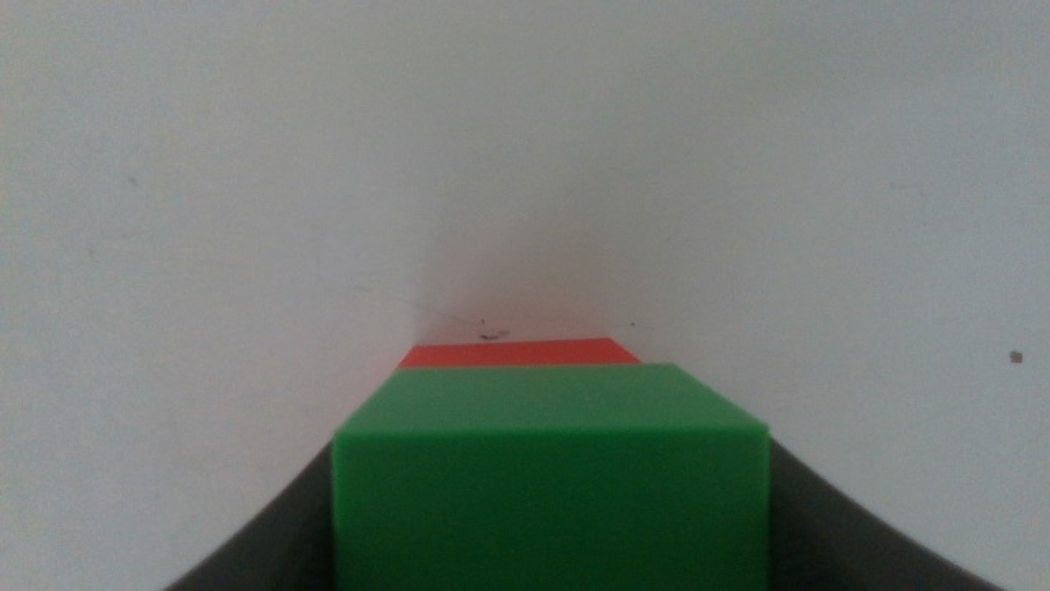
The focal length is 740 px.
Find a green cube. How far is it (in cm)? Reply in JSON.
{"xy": [570, 476], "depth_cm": 9.0}
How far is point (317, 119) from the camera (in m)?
0.17
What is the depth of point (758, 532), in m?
0.09
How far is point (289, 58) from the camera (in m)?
0.17
